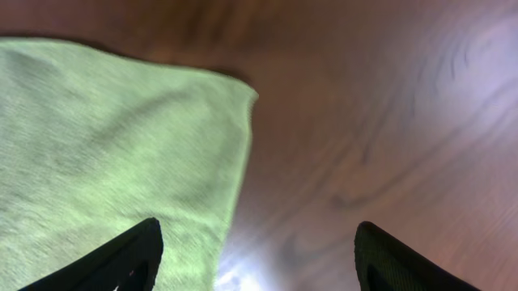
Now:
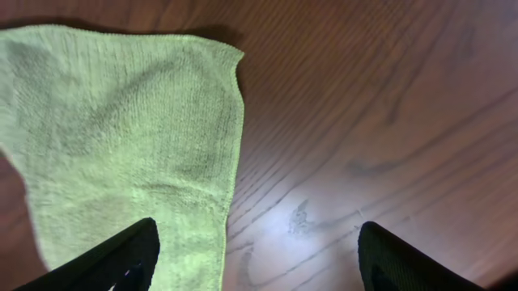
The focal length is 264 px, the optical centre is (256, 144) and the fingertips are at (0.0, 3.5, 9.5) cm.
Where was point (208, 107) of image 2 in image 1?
[215, 139]
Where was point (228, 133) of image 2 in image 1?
[232, 164]
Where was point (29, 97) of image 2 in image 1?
[26, 109]
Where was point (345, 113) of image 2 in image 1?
[329, 153]
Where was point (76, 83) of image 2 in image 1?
[82, 101]
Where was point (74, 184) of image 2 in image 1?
[54, 209]
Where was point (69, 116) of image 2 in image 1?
[66, 133]
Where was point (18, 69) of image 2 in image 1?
[19, 80]
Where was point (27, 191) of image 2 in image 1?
out of view
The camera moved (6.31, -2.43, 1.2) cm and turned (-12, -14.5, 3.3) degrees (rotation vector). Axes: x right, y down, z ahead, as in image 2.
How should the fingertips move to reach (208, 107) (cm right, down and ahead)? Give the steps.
Same point in image 1: (215, 139)
Lens distortion: small
Corrected for the turn = (215, 139) rotated by (12, 14.5, -3.3) degrees = (280, 83)
Disparity in x = 280 - 208 = 72 px
Pixels from centre = 280 - 256 = 24 px
Depth = (focal length * move right - pixels from centre * move ahead) / disparity = (264 * 6.31 - 24 * 1.2) / 72 = (1665.84 - 28.8) / 72 = 1637.04 / 72 = 22.7 cm
Right of the camera = (x - centre x) * depth / focal length = (208 - 256) * 22.7 / 264 = -4.1 cm
Down from the camera = (y - centre y) * depth / focal length = (107 - 144) * 22.7 / 264 = -3.2 cm
Offset = (right, down, depth) - fingertips = (-4.1, -3.2, 22.7) - (0.0, 3.5, 9.5) = (-4.1, -6.7, 13.2) cm
Between the fingers? no
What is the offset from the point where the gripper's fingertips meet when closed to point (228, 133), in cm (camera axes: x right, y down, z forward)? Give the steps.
Same point in image 1: (232, 164)
Lens distortion: small
Corrected for the turn = (232, 164) rotated by (12, 14.5, -3.3) degrees = (299, 108)
Disparity in x = 299 - 228 = 71 px
Pixels from centre = 299 - 256 = 43 px
Depth = (focal length * move right - pixels from centre * move ahead) / disparity = (264 * 6.31 - 43 * 1.2) / 71 = (1665.84 - 51.6) / 71 = 1614.24 / 71 = 22.7 cm
Right of the camera = (x - centre x) * depth / focal length = (228 - 256) * 22.7 / 264 = -2.4 cm
Down from the camera = (y - centre y) * depth / focal length = (133 - 144) * 22.7 / 264 = -0.9 cm
Offset = (right, down, depth) - fingertips = (-2.4, -0.9, 22.7) - (0.0, 3.5, 9.5) = (-2.4, -4.4, 13.2) cm
Between the fingers? no
